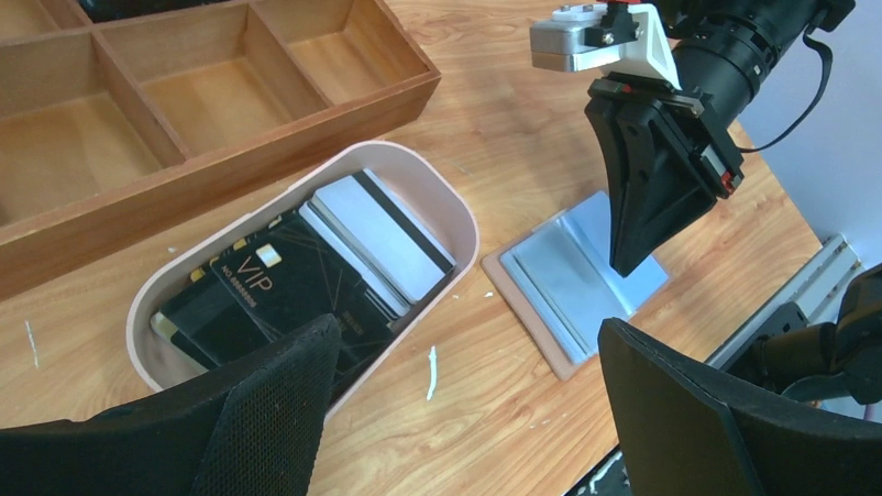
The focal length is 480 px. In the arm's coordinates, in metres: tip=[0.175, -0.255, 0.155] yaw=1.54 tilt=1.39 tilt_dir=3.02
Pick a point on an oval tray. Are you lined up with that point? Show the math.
Oval tray: pixel (407, 173)
Where the gripper would land if it went straight down: (356, 410)
Gap right in the image ≈ 0.005 m
Gap up in the image ≈ 0.146 m
Image right, in the arm's axes = (cos(yaw), sin(yaw)) = (cos(1.54), sin(1.54)) = (0.031, 1.000)
Image up, in the arm's axes = (-sin(yaw), cos(yaw)) = (-1.000, 0.031)
Move = gap right × image right + gap up × image up = 0.005 × (0.031, 1.000) + 0.146 × (-1.000, 0.031) = (-0.146, 0.010) m
Target = tip + move = (0.175, -0.255) + (-0.146, 0.010) = (0.029, -0.245) m
Distance to move = √((-0.146)² + 0.010²) = 0.146 m
Lined up (within 0.02 m)? 0.146 ≥ 0.02, so no
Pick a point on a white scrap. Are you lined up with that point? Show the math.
White scrap: pixel (433, 357)
Where the gripper would land if it went straight down: (356, 410)
Gap right in the image ≈ 0.044 m
Gap up in the image ≈ 0.037 m
Image right, in the arm's axes = (cos(yaw), sin(yaw)) = (cos(1.54), sin(1.54)) = (0.031, 1.000)
Image up, in the arm's axes = (-sin(yaw), cos(yaw)) = (-1.000, 0.031)
Move = gap right × image right + gap up × image up = 0.044 × (0.031, 1.000) + 0.037 × (-1.000, 0.031) = (-0.036, 0.045) m
Target = tip + move = (0.175, -0.255) + (-0.036, 0.045) = (0.139, -0.210) m
Distance to move = √((-0.036)² + 0.045²) = 0.058 m
Lined up (within 0.02 m)? 0.058 ≥ 0.02, so no
